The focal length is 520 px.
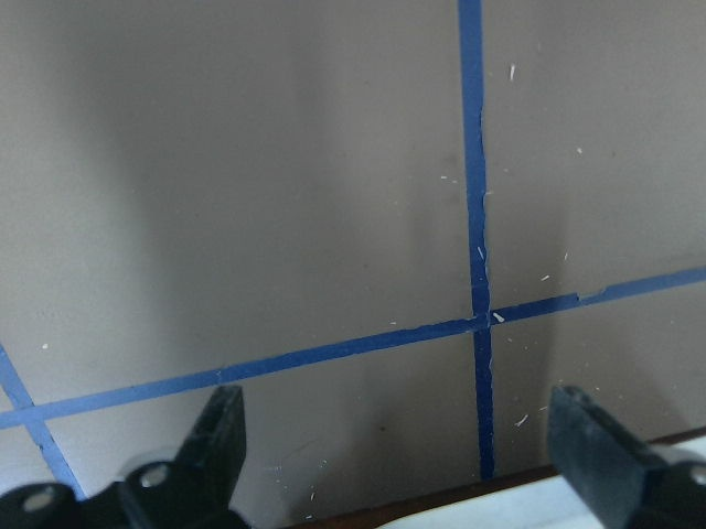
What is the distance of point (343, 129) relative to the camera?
8.82 inches

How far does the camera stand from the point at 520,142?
238mm

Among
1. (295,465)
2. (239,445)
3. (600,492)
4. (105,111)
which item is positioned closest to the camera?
(600,492)

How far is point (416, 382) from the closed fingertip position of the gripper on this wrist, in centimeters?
13.4

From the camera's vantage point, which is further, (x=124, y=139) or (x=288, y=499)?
(x=288, y=499)

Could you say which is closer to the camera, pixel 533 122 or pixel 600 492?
pixel 600 492

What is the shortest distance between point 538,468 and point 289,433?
16.4 cm

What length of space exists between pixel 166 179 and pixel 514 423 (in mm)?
240

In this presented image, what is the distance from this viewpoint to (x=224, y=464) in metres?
0.12

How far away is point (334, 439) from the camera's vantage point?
29.7 cm

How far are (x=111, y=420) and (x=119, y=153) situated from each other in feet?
0.47

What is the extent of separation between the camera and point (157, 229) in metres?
0.23

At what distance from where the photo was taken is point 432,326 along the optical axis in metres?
0.27

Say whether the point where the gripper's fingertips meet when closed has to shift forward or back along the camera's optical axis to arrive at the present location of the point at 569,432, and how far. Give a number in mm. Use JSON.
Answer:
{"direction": "back", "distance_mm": 29}

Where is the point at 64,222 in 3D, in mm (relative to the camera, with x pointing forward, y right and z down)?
(224, -129, -18)

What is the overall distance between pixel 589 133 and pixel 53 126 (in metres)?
0.23

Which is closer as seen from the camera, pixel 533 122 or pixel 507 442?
pixel 533 122

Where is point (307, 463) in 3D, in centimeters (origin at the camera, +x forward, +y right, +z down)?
(30.2, -3.2, 11.7)

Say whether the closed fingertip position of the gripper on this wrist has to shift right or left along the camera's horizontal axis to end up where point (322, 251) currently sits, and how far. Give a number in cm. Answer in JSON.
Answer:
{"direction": "left", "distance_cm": 3.0}

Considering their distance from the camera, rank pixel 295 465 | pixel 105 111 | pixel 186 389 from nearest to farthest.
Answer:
pixel 105 111, pixel 186 389, pixel 295 465

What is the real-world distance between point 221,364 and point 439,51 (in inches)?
7.19

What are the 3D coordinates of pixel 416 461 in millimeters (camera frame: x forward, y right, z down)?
(314, 33, 121)

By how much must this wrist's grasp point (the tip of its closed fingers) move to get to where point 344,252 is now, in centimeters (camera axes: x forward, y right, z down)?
(9.0, -2.0, -4.4)

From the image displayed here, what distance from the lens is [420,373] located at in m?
0.29

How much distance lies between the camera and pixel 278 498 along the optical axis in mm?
311

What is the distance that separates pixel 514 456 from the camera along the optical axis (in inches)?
12.80

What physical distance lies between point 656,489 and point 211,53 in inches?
7.94
